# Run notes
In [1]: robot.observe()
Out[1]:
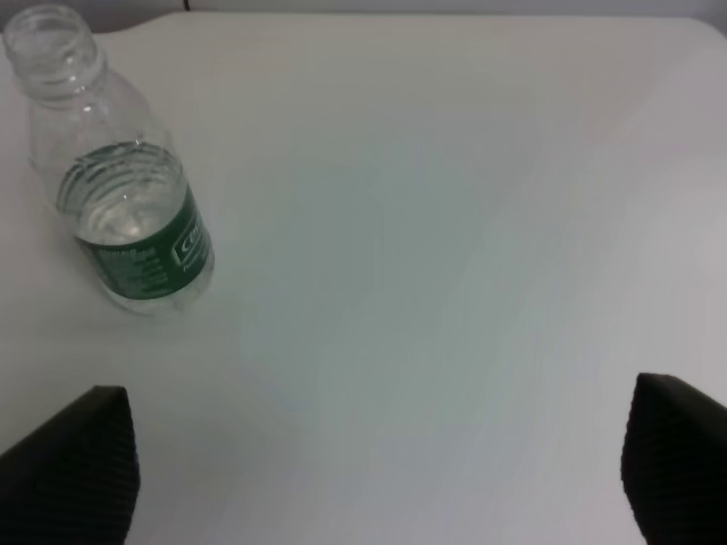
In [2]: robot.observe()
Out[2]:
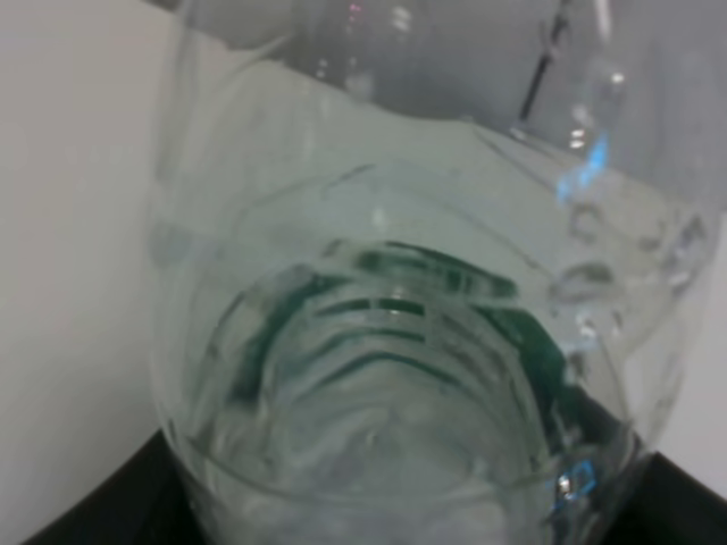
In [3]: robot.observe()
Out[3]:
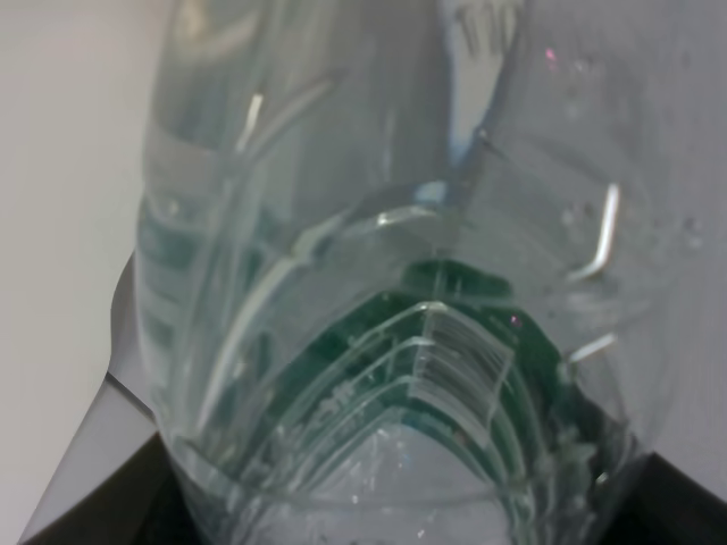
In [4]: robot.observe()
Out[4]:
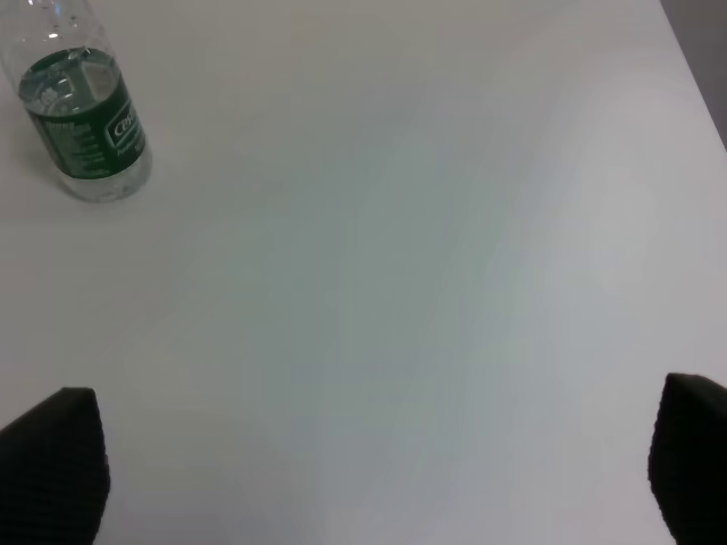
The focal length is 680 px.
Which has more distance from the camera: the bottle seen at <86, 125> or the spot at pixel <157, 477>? The bottle seen at <86, 125>.
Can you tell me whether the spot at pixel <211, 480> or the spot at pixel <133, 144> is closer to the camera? The spot at pixel <211, 480>.
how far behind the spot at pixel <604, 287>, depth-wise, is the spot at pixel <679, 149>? 2.7 inches.
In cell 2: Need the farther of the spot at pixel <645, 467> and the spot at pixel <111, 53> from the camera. The spot at pixel <111, 53>.
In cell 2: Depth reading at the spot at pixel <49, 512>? 3.3 inches.
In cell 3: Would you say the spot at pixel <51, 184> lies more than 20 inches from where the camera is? No.
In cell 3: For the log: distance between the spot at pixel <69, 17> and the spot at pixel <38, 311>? 4.0 inches.
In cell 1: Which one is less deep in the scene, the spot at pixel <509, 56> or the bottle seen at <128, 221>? The bottle seen at <128, 221>.
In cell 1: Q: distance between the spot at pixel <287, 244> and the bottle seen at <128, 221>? 4.4 inches.
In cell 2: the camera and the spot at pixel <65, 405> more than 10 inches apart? No.
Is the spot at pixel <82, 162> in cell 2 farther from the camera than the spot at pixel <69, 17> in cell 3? Yes.
